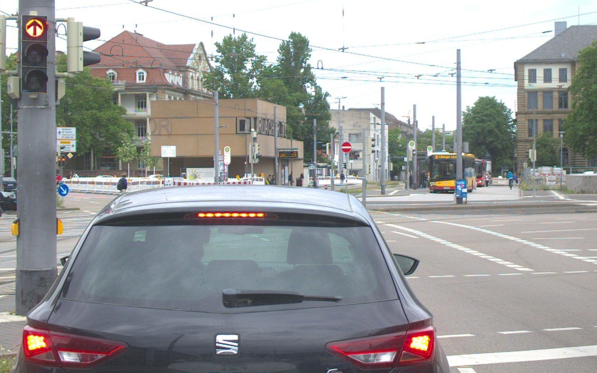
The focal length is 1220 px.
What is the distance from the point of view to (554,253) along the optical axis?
977 inches

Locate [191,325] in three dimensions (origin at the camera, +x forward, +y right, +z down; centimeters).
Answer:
(417, -37, 47)

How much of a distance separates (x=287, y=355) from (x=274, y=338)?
75 millimetres

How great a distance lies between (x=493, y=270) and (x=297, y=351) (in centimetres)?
1664

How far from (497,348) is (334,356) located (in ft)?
23.0

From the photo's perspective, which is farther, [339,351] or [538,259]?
[538,259]

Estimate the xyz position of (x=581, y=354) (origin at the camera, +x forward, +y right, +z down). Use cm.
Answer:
(1067, 248, 146)

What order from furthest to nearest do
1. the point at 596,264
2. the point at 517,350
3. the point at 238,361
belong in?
the point at 596,264, the point at 517,350, the point at 238,361

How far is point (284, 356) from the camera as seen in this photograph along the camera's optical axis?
419cm

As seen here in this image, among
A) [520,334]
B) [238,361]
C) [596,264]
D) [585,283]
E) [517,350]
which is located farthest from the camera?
[596,264]

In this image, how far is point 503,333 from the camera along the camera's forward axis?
474 inches

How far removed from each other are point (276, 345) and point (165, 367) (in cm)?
39

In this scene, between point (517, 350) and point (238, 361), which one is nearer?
point (238, 361)

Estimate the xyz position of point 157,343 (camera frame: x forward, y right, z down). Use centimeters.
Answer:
(423, -49, 54)

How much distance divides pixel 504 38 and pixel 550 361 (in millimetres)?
26812

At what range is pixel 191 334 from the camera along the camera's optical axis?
4.17 metres

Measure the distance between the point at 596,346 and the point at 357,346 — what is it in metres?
7.45

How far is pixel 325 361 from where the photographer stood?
4.21m

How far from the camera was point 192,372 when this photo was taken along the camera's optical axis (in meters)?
4.20

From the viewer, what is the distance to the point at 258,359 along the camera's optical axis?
13.7 ft

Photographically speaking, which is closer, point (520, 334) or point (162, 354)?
point (162, 354)

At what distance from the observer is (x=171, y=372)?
13.6 feet

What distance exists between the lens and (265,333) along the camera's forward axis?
13.8 ft
